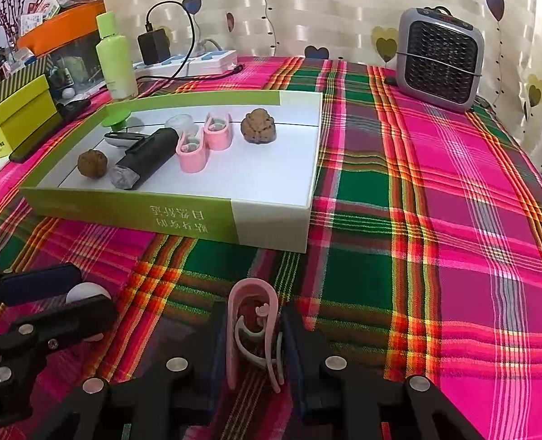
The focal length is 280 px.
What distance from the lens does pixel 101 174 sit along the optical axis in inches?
8.36

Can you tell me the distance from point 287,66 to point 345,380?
0.452 m

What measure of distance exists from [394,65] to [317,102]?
0.347m

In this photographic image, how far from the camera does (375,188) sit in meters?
0.186

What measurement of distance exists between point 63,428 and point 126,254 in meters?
0.125

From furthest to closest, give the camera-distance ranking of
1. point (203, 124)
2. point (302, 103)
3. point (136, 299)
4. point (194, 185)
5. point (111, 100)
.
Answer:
1. point (111, 100)
2. point (203, 124)
3. point (302, 103)
4. point (194, 185)
5. point (136, 299)

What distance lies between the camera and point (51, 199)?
0.538 ft

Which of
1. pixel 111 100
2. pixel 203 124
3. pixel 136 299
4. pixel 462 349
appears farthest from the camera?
pixel 111 100

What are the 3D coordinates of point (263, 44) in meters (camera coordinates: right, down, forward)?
(-0.009, -0.354, 0.478)

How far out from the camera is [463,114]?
0.984 ft

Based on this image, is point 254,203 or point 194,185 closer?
point 254,203

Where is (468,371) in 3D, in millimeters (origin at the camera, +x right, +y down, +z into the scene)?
(99, 71, 95)

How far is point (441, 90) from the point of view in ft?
0.929

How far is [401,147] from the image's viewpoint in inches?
8.88

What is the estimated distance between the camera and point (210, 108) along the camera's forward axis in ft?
0.809

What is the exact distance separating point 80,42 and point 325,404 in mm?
707

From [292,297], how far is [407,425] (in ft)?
0.281

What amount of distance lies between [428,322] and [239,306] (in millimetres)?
95

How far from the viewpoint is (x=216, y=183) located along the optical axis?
0.195 meters

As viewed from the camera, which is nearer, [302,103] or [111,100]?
[302,103]

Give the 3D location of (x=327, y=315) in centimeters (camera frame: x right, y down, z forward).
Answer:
(2.7, 4.5, 12.4)

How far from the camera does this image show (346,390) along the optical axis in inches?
2.47

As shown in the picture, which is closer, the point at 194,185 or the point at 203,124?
the point at 194,185
